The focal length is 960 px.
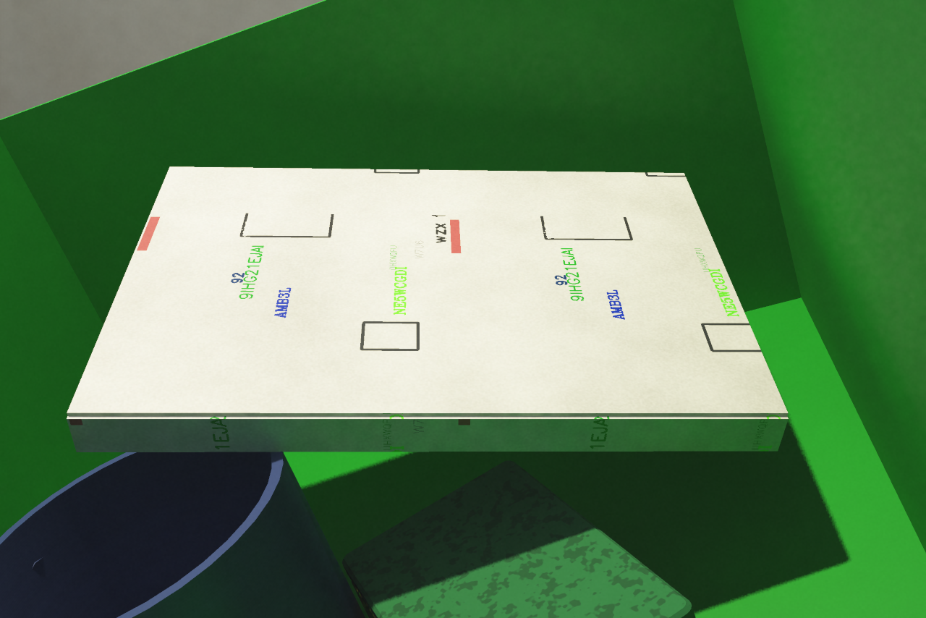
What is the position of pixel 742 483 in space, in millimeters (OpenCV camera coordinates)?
(86, 53, 295)

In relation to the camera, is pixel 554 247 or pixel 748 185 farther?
pixel 748 185

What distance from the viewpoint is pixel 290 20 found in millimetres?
359

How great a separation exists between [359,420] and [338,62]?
0.18m

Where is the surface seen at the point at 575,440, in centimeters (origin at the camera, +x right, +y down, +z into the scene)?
(2.8, 3.3, 24.2)

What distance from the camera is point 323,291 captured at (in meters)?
0.27

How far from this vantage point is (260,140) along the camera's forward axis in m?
0.38

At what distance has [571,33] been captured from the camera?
13.78 inches

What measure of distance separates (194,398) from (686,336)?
0.13m

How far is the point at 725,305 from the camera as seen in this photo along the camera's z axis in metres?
0.28

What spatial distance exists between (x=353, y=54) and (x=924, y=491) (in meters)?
0.24

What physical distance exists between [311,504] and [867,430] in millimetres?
201

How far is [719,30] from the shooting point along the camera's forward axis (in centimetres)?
34.4

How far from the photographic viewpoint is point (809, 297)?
356mm

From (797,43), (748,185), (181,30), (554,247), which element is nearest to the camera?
(797,43)

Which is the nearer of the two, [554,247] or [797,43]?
[797,43]

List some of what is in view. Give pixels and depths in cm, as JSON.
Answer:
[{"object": "book", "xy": [425, 318], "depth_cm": 26.6}]

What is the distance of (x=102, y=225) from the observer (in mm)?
405
